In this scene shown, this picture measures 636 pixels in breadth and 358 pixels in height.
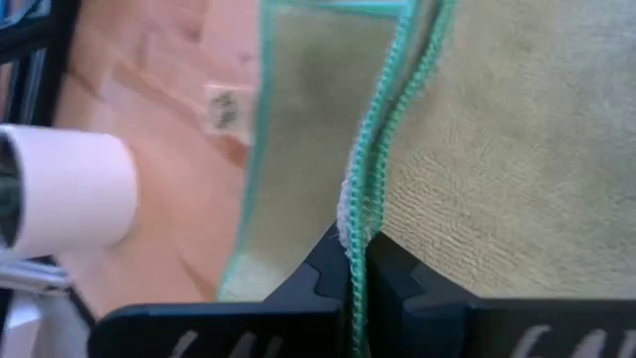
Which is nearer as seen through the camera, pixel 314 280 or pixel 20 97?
pixel 314 280

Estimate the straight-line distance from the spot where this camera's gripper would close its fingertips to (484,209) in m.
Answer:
0.07

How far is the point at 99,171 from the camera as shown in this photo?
242 millimetres

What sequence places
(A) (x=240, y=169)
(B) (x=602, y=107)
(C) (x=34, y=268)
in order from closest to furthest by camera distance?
1. (B) (x=602, y=107)
2. (A) (x=240, y=169)
3. (C) (x=34, y=268)

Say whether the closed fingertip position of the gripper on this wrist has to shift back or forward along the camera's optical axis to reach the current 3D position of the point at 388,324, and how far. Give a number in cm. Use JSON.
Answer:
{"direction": "back", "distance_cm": 4.2}

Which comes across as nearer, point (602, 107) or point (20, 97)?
point (602, 107)

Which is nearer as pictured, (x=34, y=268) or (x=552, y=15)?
(x=552, y=15)

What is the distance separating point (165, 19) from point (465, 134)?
0.23 m

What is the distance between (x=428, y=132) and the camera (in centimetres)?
15.2

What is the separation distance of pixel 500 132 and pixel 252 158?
0.14 meters

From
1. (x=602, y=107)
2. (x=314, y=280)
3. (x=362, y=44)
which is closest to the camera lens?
(x=314, y=280)

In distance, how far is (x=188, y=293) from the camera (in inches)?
9.17

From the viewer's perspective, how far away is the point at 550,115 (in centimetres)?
12.9

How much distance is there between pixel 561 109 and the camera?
0.417ft

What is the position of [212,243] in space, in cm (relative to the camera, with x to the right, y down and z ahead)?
(-7.5, 4.3, 22.1)

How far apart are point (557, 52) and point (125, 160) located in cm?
29.0

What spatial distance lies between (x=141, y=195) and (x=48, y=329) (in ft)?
9.30

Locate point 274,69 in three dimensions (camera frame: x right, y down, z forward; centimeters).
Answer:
(-2.8, -6.7, 19.4)

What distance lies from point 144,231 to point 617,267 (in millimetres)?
289

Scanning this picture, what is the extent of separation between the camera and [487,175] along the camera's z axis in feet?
0.46

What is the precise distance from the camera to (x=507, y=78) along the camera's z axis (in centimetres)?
13.6

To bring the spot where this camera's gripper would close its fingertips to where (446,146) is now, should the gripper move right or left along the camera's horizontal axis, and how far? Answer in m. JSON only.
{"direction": "right", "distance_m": 0.047}

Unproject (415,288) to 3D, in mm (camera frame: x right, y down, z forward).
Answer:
(18, 21, 62)

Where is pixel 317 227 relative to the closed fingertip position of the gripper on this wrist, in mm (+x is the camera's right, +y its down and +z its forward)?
(-13, 8, 72)

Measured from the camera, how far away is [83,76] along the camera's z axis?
0.30 meters

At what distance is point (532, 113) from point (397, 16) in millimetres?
77

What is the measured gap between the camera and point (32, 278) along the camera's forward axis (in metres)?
0.32
